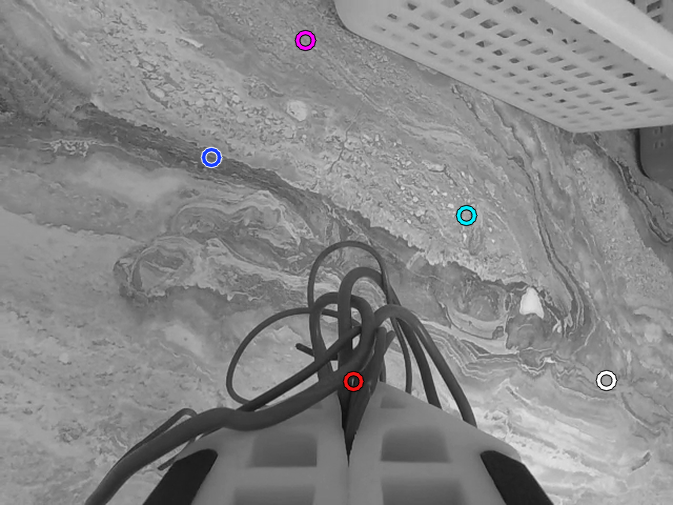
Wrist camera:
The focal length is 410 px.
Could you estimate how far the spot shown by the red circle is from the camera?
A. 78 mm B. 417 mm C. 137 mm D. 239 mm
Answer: A
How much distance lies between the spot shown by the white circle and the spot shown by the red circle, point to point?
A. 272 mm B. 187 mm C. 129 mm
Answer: A
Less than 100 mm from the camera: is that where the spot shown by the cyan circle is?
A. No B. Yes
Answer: A
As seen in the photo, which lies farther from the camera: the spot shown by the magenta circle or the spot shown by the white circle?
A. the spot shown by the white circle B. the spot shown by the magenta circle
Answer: A
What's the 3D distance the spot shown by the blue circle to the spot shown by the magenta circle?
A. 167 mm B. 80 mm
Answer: B
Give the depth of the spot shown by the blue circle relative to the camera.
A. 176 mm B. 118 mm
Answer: A
